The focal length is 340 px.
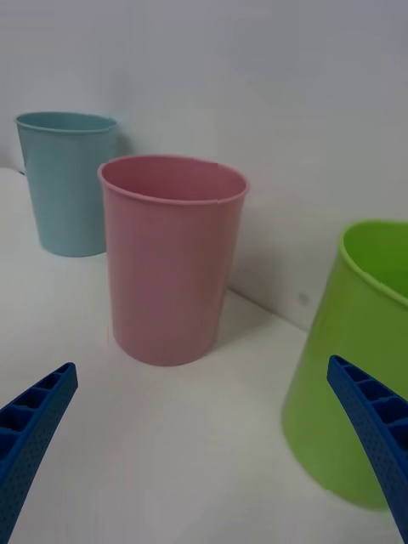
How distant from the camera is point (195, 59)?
473 mm

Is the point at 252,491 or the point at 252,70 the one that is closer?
the point at 252,491

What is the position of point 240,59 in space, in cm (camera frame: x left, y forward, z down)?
(-5.2, 43.3, -28.1)

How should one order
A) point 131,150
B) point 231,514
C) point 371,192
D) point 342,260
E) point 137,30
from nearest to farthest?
point 342,260, point 231,514, point 371,192, point 137,30, point 131,150

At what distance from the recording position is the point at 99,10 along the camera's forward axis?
0.552 m

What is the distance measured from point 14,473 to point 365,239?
321 millimetres

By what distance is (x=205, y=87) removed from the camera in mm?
479

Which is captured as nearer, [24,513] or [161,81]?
[24,513]

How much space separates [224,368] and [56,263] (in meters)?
0.359

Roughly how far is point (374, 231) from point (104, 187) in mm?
264

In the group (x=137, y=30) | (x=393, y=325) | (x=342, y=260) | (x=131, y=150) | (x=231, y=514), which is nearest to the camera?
(x=393, y=325)

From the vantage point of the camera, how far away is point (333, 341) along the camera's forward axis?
26.5cm

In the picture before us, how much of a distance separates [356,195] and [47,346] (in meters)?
0.431

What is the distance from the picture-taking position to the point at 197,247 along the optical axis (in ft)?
1.097

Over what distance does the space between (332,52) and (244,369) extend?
386 mm

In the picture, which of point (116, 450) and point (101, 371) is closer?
point (116, 450)

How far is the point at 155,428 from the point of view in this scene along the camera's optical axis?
351 millimetres

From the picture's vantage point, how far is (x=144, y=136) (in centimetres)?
58.8

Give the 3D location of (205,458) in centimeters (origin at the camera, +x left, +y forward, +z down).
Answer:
(-0.5, 33.0, 18.3)

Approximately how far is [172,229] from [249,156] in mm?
224

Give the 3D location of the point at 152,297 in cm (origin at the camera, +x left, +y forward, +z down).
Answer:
(5.2, 36.5, 2.4)

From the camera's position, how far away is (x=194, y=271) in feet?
1.151

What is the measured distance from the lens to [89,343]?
44.2 cm
